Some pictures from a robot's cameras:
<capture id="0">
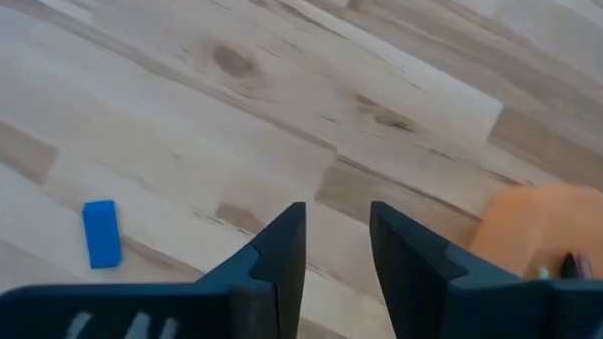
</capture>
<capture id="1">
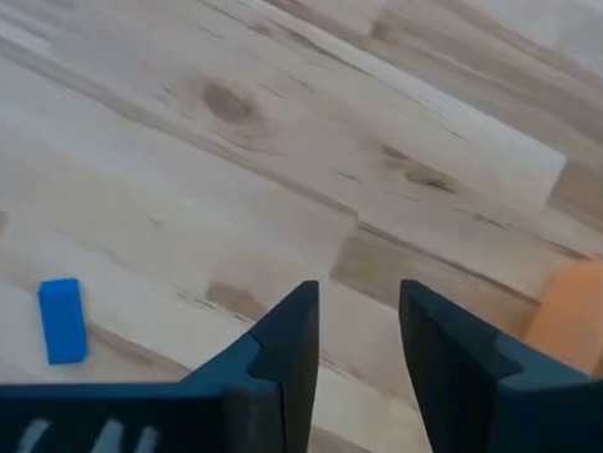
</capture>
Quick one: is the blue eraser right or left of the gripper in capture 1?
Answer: Left.
